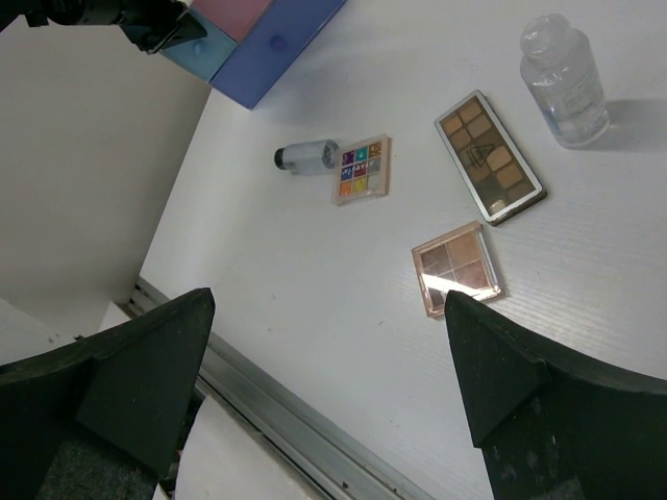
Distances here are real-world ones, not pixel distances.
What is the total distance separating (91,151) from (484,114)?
0.674m

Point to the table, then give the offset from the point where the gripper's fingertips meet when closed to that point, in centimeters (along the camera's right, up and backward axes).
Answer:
(262,271), offset (-10.0, -1.3, -38.7)

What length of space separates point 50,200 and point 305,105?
481 mm

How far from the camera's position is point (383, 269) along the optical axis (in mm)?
411

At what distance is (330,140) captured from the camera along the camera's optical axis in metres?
0.485

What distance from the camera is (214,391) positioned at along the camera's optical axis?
538 mm

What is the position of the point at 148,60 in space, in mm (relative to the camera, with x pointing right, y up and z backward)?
(-362, 347, -754)

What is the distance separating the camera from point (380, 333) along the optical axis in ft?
1.288

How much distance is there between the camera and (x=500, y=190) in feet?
1.138

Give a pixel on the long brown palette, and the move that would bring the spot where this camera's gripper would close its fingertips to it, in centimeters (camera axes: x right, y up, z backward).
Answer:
(489,156), offset (13.7, 10.0, -21.4)

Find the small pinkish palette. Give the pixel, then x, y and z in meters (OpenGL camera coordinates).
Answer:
(455, 267), at (0.098, -0.017, -0.354)

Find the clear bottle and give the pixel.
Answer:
(563,78)

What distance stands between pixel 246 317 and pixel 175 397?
421 mm

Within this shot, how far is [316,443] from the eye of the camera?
16.17 inches

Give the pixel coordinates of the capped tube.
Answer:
[307, 156]

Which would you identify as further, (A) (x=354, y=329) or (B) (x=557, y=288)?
(A) (x=354, y=329)

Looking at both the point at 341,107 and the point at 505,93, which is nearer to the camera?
the point at 505,93

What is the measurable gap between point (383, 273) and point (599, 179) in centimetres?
20.1

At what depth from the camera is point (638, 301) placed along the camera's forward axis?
0.270 metres

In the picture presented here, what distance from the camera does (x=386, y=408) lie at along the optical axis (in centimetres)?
36.7

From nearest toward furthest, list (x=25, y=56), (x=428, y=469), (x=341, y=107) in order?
(x=428, y=469) → (x=341, y=107) → (x=25, y=56)

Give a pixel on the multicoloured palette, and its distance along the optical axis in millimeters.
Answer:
[364,170], 459 millimeters

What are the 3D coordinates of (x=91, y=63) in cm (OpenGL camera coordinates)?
(-43.2, 31.7, -69.5)
